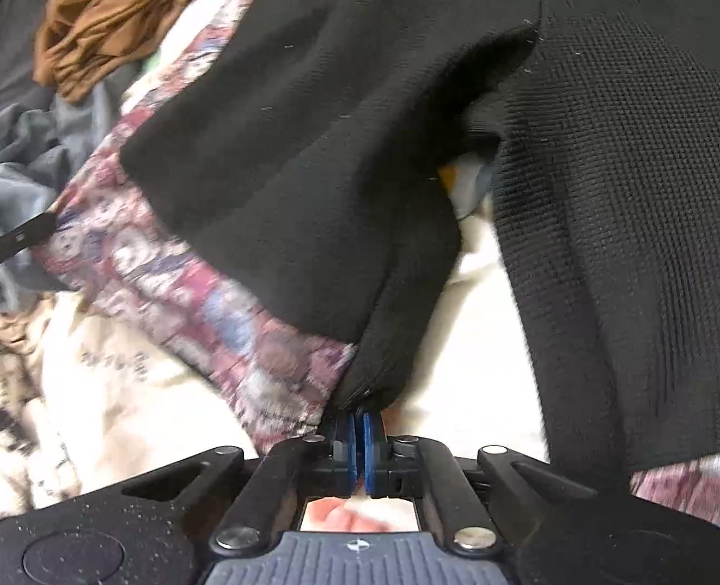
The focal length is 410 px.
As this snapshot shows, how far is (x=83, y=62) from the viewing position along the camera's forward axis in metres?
0.33

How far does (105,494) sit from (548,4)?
0.20 m

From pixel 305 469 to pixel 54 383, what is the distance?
0.47m

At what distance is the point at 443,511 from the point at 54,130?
0.52 metres

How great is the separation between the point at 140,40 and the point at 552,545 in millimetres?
507

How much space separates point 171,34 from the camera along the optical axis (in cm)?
33.0

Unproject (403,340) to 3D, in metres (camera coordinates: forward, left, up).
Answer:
(0.156, -0.017, -0.018)

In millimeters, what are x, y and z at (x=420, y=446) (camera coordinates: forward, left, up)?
(93, -15, -37)

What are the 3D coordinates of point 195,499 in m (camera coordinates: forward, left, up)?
(0.061, 0.029, -0.036)

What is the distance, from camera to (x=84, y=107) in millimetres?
348

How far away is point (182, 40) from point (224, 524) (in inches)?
16.18

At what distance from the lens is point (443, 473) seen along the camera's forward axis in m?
0.08

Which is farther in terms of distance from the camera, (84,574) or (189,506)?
(189,506)

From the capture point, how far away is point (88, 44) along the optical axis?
31.6 cm

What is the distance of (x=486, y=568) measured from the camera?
45 millimetres

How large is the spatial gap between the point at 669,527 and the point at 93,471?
0.45m

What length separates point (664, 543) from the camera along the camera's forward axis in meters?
0.04

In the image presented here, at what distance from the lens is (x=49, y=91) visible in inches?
13.37

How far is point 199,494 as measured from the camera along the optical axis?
0.207ft
